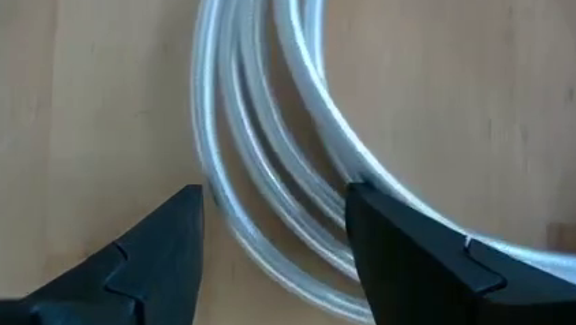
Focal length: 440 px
Compute the depth of the spot at pixel x=224, y=174 in camera coordinates. Answer in centimetres.

10.3

Distance of the spot at pixel x=347, y=23 from the lens (centimetres)?

10.5

How far away from the viewer does the spot at pixel x=573, y=75 sit (centimetres)?

11.1

So how far is the spot at pixel x=573, y=75 from the spot at pixel x=330, y=161 (centimetres)?

6.1

What's the depth of the spot at pixel x=330, y=81 in this frame (centimetres)?

10.5

Length of the straight line joining the spot at pixel x=224, y=174 and the spot at pixel x=330, y=81 (centimetres)?

3.3

How far apart, point to point, are the spot at pixel x=258, y=33 and the spot at pixel x=347, y=23 (centimetres)?

2.1

